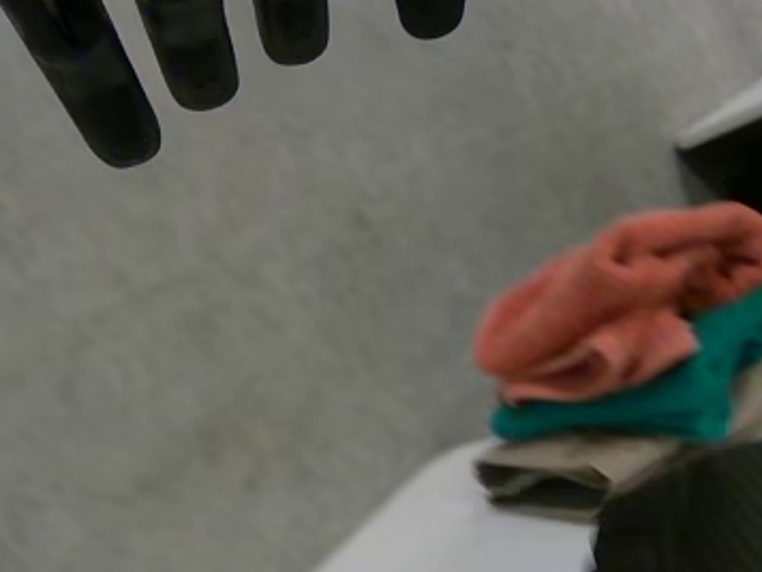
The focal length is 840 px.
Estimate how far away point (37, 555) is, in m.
0.619
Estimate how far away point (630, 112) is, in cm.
155.0
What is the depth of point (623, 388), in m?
0.579
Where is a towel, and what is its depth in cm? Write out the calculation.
Pixel: (591, 326)
Opposite edges: (593, 243), (667, 368)
Apparent size = sqrt((667 - 593)^2 + (368 - 243)^2) = 145 px
Real size: about 9.8 cm
Depth = focal length * real size / apparent size = 840 * 9.8 / 145 = 56.8 cm
